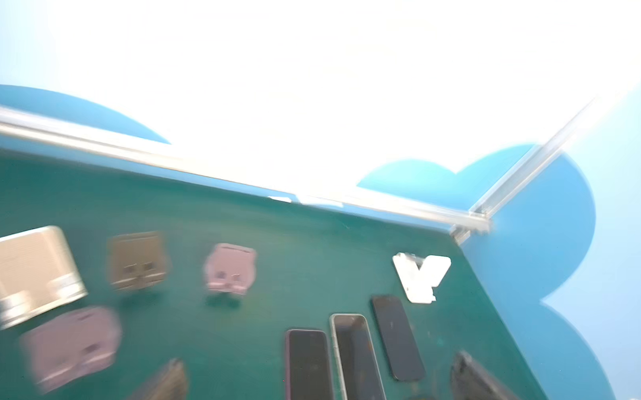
### Estimate the distance between the camera and point (529, 303). Answer in mm. Tell me briefly.
633 millimeters or so.

### Estimate depth: point (300, 118). Answer in mm. Tell me briefly.
It's 523 millimeters away.

### I need to know which of point (24, 79) and point (499, 275) is farther from the camera. Tell me briefly.
point (499, 275)

### Estimate depth: point (308, 95). Answer in mm. Tell me briefly.
Maybe 496 millimeters.

### Which is closer to the camera if you compare point (373, 140) and point (500, 159)? Tell me briefly.
Point (373, 140) is closer.

### Quick check: how far is point (373, 140) from point (308, 95)? Answer in mm. Tell me briefly.
My estimate is 172 millimeters.

